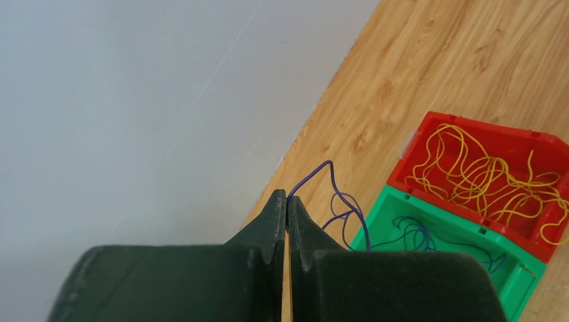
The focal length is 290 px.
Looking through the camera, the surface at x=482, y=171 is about 0.388 meters away.
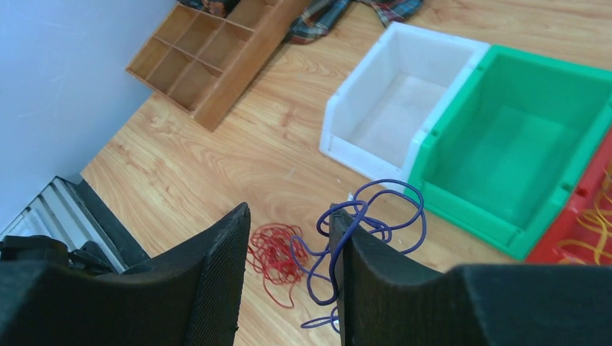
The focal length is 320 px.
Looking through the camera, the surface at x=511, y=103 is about 0.369 meters away.
